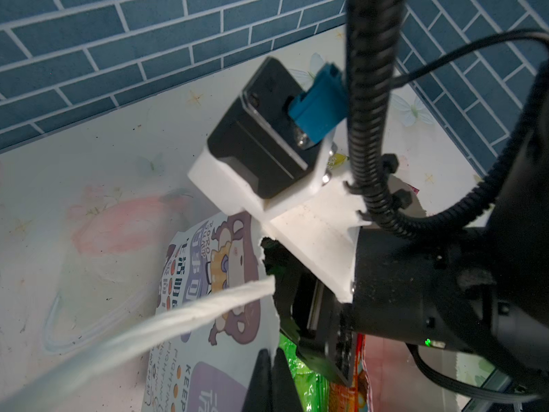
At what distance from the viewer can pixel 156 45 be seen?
1.289 ft

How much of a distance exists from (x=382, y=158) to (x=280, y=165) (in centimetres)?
3.8

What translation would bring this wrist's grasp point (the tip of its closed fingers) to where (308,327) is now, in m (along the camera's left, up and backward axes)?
(-0.019, 0.006, -0.014)

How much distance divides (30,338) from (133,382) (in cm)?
14.8

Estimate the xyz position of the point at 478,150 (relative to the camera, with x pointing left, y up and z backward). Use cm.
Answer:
(-49.2, 12.1, -57.8)

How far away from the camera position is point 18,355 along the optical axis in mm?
278

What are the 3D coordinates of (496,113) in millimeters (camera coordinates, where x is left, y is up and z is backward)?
(-475, 183, -523)

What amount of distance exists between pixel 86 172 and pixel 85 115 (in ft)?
0.379

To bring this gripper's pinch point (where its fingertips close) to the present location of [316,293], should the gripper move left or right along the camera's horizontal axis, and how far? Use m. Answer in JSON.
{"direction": "right", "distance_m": 0.023}

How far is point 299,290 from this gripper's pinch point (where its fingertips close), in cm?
3.7

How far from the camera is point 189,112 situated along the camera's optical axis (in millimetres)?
438

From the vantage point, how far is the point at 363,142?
69mm

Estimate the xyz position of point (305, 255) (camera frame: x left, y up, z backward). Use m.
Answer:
(-0.013, -0.020, -0.095)

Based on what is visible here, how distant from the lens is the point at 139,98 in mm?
451

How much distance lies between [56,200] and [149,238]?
0.149 meters

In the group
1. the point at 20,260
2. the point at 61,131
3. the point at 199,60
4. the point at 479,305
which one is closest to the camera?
the point at 479,305

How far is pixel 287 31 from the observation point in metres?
0.534

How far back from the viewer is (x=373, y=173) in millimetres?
80

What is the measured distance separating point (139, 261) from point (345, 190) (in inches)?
13.82

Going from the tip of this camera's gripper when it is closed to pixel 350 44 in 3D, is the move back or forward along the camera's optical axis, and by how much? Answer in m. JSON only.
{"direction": "back", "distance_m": 0.037}

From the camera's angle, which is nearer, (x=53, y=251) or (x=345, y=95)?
(x=345, y=95)

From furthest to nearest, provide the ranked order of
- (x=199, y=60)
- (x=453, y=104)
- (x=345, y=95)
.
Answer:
(x=453, y=104), (x=199, y=60), (x=345, y=95)

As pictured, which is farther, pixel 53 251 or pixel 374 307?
pixel 53 251

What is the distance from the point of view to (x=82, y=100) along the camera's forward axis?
1.287 ft

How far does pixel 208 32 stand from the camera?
430 millimetres

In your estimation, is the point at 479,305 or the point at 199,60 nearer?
the point at 479,305

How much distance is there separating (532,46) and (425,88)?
0.192m
